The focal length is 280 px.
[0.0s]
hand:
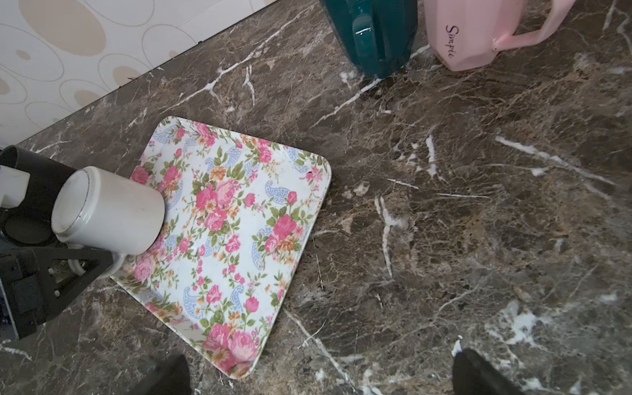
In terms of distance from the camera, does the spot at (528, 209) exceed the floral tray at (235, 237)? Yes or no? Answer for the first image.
No

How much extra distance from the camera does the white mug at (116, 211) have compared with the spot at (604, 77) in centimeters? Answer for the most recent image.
8.7 cm

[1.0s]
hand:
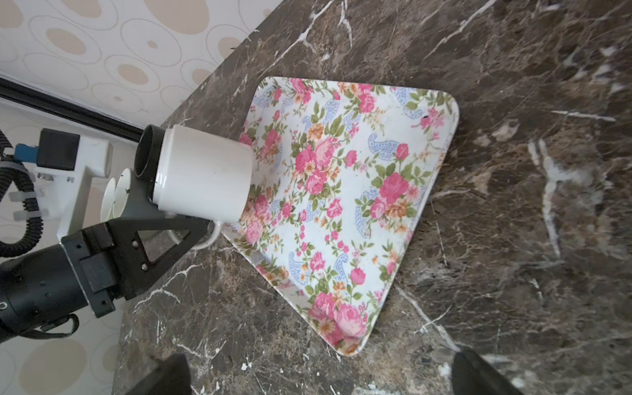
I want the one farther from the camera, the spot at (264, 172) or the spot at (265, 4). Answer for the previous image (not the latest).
The spot at (265, 4)

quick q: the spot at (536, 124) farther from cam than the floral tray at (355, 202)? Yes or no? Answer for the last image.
No

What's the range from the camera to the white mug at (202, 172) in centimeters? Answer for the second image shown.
26.2 cm

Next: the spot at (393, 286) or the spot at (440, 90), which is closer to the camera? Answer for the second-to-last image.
The spot at (393, 286)

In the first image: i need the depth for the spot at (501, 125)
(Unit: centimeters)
24.2 cm

